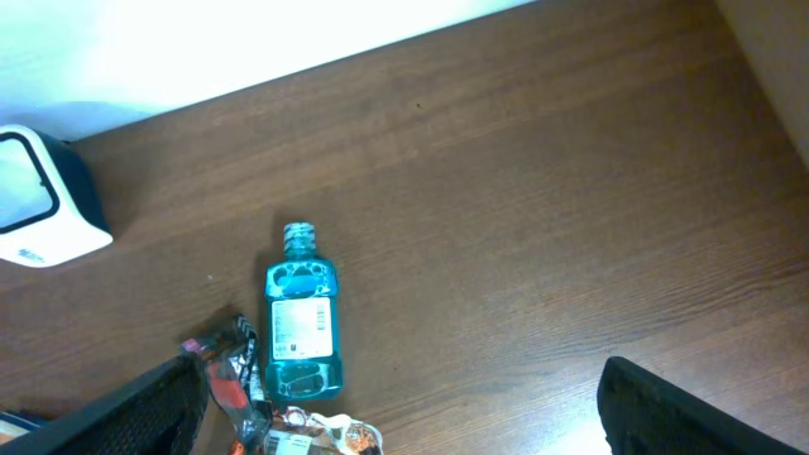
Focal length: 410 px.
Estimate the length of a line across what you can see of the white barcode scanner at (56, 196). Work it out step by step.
Actual span ≈ 13.1 cm
Edges: (56, 140), (56, 263)
Apparent span = 263 − 140 = 123 px
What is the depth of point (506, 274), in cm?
45.2
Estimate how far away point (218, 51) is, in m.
0.43
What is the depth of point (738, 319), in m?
0.45
